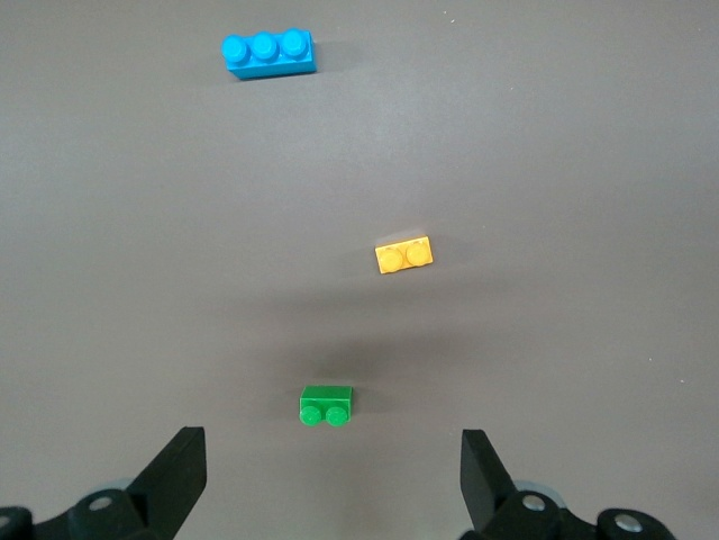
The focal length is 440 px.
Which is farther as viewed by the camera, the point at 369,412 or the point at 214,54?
the point at 369,412

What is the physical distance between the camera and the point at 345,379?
0.57 metres

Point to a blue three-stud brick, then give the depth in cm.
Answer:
(270,54), 45.5 cm

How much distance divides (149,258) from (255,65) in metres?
0.27

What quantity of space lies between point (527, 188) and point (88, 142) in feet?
1.75

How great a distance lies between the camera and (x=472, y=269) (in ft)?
1.77

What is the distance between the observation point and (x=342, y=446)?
1.928ft

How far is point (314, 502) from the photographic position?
60.5 cm

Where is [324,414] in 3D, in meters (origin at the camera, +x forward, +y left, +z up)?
(0.533, 0.048, -0.171)

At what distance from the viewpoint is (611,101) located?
1.639 feet

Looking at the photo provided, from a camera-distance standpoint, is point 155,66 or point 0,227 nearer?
point 155,66

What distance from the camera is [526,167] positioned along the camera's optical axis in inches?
20.29

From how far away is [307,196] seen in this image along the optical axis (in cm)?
52.8

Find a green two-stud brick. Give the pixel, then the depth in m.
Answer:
(327,406), 0.535 m

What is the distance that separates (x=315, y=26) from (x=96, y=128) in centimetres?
28.8

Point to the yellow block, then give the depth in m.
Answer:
(403, 255), 0.495 m

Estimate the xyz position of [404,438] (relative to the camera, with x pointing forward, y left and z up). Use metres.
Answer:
(0.583, -0.056, -0.219)

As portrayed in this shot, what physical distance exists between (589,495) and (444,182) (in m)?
0.47

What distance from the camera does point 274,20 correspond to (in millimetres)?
493

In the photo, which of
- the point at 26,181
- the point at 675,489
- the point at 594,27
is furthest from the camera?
the point at 675,489
